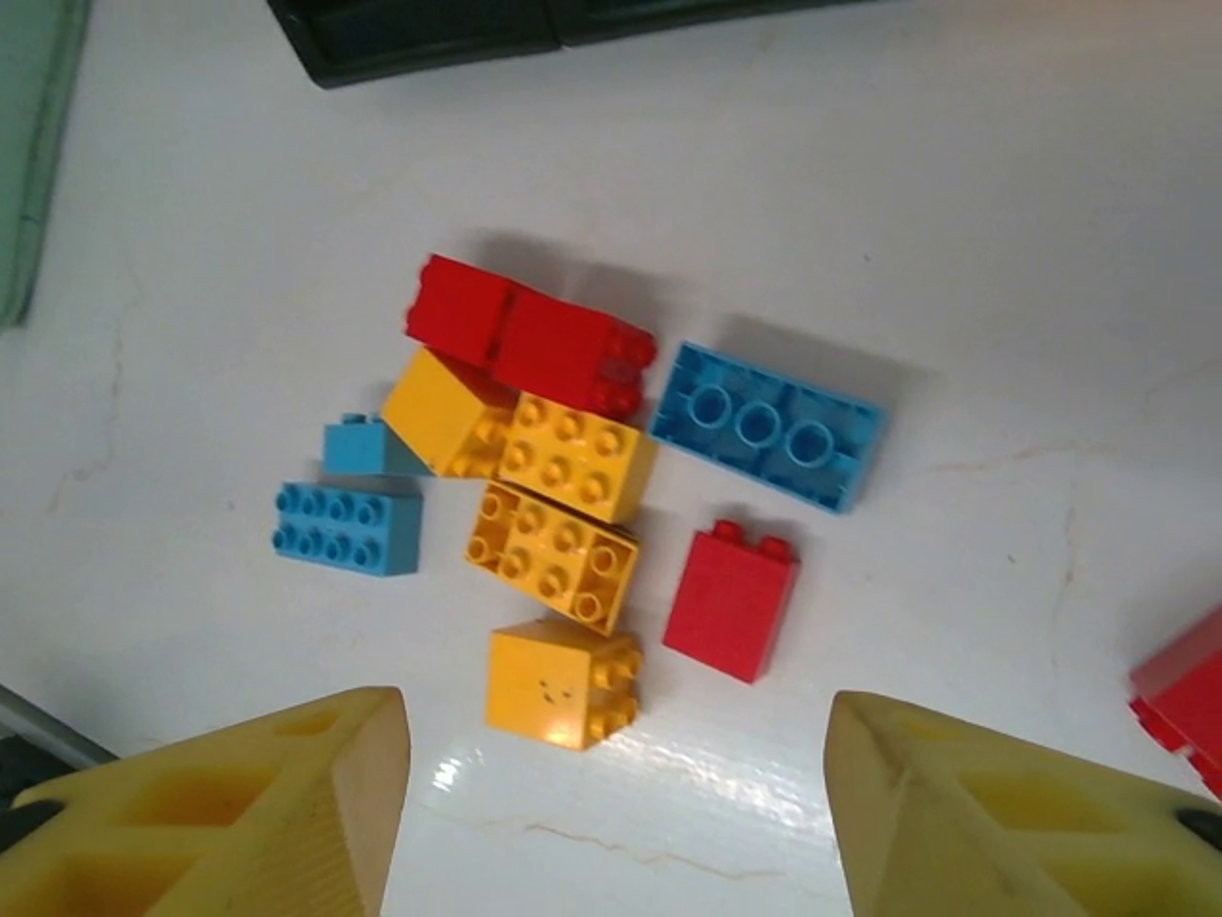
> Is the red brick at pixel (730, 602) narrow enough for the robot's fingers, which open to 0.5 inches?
Nope
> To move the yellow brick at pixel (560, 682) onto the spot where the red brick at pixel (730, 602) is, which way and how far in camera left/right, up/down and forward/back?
2.0 inches to the right, then 1.1 inches up, then 0.3 inches back
